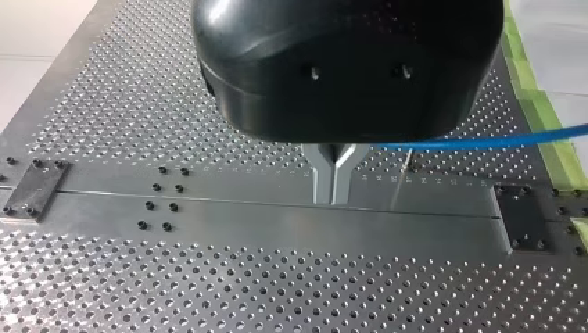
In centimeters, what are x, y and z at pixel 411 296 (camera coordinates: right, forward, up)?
(12.5, 46.8, -12.9)

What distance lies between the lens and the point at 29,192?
54.7cm

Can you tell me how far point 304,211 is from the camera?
53.9 centimetres

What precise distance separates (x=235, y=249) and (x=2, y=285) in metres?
0.259

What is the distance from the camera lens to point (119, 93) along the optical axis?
682 millimetres

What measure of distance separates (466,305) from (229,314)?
0.258 m

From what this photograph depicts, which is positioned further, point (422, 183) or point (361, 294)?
point (422, 183)

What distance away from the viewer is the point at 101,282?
0.476m

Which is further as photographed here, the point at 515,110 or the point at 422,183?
the point at 515,110

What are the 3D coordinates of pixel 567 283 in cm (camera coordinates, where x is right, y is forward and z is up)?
(30.6, 48.0, -11.9)

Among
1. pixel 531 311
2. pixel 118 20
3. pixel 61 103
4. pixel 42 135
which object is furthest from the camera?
pixel 118 20

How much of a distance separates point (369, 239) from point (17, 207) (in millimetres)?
442

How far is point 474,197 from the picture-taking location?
55.8cm

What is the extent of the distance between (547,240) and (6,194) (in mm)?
685

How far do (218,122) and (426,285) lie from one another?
0.376 meters

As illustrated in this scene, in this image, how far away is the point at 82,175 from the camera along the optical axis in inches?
22.49

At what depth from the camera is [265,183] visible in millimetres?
568

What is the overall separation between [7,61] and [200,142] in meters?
0.413

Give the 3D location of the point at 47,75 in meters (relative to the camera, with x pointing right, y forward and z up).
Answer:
(-0.420, 0.707, 0.174)

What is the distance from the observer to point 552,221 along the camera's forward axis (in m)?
0.533

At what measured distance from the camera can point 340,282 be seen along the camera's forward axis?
47.8cm

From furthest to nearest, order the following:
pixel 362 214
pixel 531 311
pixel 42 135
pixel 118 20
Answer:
pixel 118 20
pixel 42 135
pixel 362 214
pixel 531 311

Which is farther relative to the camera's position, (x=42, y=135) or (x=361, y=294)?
(x=42, y=135)
